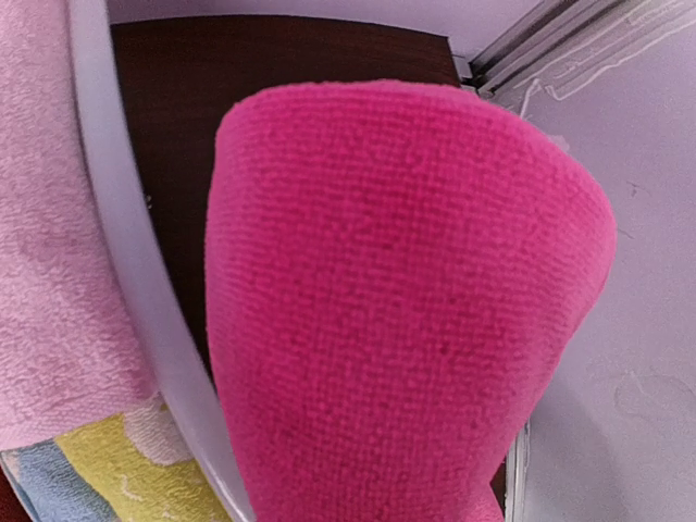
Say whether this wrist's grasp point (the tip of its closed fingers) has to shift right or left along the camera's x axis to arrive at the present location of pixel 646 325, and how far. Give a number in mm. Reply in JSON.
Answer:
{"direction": "right", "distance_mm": 201}

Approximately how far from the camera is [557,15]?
0.677 ft

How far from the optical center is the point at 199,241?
18.9cm

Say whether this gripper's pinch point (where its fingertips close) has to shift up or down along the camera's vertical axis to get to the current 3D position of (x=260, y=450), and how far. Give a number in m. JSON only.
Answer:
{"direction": "up", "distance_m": 0.022}

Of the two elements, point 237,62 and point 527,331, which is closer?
point 527,331

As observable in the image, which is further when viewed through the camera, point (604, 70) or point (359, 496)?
point (604, 70)

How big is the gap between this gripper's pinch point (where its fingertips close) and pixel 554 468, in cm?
27.4

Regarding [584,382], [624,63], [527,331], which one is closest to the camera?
[527,331]

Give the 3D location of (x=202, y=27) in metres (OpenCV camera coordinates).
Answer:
(-0.100, -0.154, 0.198)

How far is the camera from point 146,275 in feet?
0.29

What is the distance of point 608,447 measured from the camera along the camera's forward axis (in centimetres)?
21.4

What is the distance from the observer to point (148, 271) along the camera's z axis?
8.9cm

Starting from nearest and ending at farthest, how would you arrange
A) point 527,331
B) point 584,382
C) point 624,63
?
1. point 527,331
2. point 624,63
3. point 584,382

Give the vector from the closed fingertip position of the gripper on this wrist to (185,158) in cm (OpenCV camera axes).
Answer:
(-9.7, -11.2, 9.8)

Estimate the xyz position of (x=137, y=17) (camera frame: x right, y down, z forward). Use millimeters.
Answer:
(-142, -158, 178)

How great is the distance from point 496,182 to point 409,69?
0.24 metres

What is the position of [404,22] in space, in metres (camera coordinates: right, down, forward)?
(0.038, -0.178, 0.237)

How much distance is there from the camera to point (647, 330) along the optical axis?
7.70 inches

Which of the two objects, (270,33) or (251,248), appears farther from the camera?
(270,33)

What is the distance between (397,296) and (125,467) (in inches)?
4.99

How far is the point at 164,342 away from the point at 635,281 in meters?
0.28

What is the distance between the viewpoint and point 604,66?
20.7cm

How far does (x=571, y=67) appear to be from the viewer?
0.760 feet

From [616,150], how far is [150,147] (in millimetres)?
309

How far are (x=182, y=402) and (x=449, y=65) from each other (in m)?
0.28

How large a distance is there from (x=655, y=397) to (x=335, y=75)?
1.031 feet

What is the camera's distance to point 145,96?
18.5 cm
